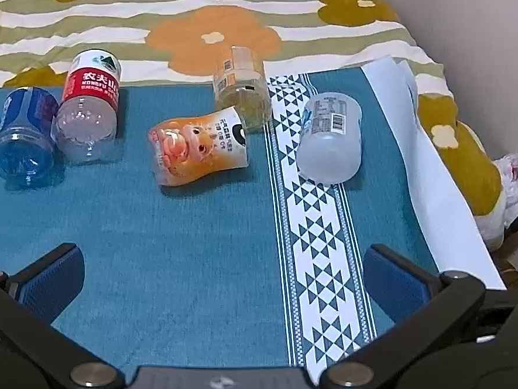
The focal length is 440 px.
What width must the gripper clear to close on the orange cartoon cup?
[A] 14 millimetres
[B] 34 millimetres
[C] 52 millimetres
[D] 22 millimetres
C
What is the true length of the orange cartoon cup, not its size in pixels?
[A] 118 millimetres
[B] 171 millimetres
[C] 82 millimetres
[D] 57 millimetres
C
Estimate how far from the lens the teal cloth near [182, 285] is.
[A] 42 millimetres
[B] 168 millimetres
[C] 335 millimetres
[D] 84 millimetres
C
